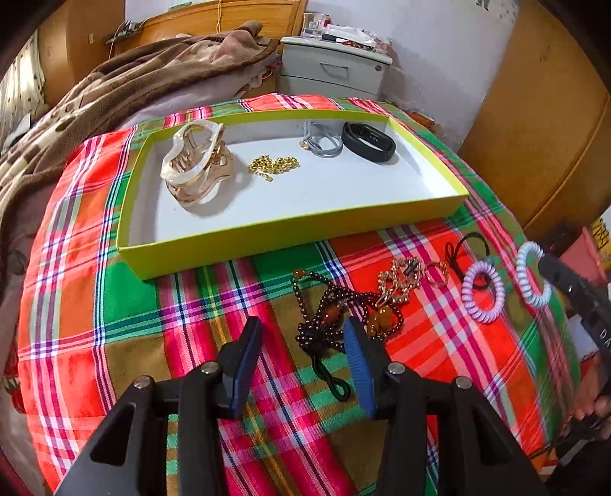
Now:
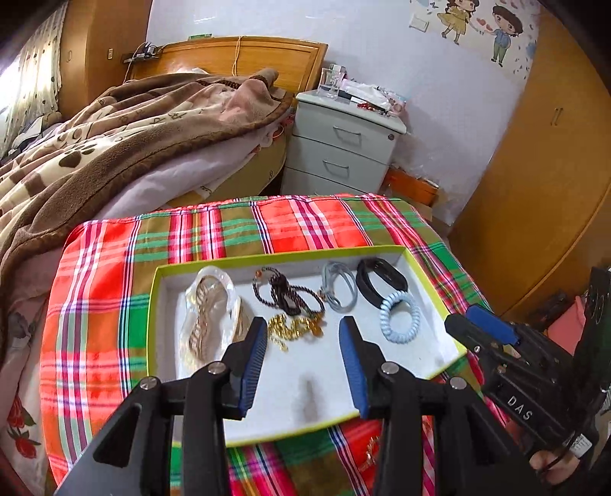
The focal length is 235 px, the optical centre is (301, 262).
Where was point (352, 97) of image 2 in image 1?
[337, 39]
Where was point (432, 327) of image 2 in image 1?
[429, 182]
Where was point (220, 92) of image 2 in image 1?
[206, 47]
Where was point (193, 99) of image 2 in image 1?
[181, 57]
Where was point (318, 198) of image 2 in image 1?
[303, 96]
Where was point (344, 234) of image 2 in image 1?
hidden
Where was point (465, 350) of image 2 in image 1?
[467, 192]
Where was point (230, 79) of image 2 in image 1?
[215, 35]
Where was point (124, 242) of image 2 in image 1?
[122, 141]
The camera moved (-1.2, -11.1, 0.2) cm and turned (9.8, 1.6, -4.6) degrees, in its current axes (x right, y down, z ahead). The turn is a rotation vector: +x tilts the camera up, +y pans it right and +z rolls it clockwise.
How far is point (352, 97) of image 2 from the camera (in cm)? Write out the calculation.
Same point in image 1: (337, 39)
Lens distortion: too large to triangulate
Depth ≈ 77.0 cm
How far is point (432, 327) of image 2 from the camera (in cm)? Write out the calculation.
Same point in image 1: (429, 182)
Lens distortion: too large to triangulate
Depth ≈ 23.1 cm
